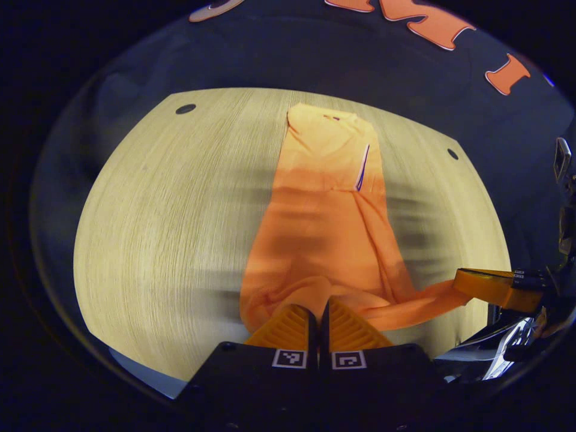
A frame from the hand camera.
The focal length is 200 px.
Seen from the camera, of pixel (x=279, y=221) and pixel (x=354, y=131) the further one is pixel (x=354, y=131).
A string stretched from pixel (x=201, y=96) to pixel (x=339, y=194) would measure 527 millimeters.
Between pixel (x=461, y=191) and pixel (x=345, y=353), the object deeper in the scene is pixel (x=461, y=191).
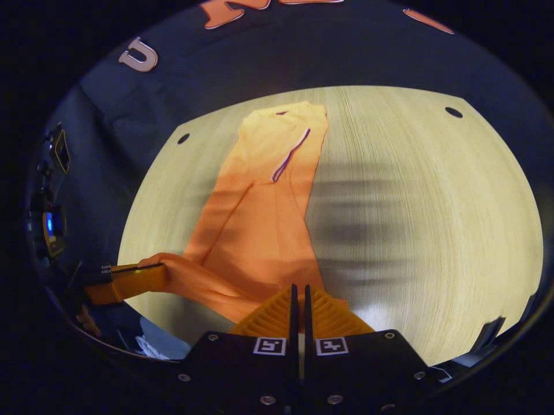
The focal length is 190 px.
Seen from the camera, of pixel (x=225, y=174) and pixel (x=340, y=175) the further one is pixel (x=225, y=174).
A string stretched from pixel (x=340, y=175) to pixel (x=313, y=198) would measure 61 millimeters.
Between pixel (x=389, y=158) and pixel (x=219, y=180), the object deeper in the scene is pixel (x=219, y=180).
